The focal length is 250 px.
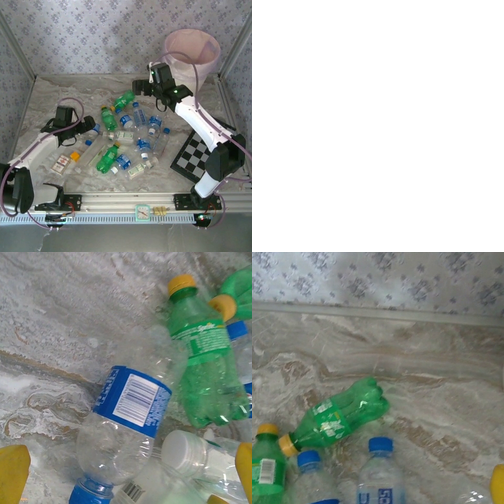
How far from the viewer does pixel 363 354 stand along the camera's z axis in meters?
0.441

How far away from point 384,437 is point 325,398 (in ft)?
0.442

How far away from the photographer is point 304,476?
1.020 feet

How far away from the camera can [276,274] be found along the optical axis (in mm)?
484

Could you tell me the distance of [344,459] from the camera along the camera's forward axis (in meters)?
0.357

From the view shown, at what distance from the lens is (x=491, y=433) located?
35.1 centimetres

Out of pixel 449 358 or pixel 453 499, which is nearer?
pixel 453 499

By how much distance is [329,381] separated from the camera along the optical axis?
42.3 centimetres

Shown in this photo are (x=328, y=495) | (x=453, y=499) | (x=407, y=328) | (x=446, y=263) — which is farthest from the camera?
(x=407, y=328)

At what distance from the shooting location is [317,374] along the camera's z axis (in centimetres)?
43.4

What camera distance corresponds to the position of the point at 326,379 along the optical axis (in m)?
0.427

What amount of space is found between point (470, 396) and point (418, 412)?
0.266ft

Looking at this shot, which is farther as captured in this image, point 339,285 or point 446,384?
point 339,285

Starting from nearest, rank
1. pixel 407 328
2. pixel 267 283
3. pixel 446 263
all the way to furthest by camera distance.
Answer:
pixel 446 263 < pixel 407 328 < pixel 267 283

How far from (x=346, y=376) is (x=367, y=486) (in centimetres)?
19.2

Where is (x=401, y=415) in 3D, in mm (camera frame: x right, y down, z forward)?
(35, 56, 379)

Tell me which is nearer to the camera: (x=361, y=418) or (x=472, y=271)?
(x=361, y=418)

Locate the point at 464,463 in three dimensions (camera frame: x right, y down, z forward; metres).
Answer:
(0.114, 0.114, 0.336)

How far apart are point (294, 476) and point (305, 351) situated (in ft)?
0.726

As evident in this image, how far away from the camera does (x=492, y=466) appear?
13.00 inches

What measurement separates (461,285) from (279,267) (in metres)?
0.330

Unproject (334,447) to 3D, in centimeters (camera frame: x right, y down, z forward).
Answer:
(-6.5, 10.3, 36.8)

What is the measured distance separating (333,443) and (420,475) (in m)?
0.125
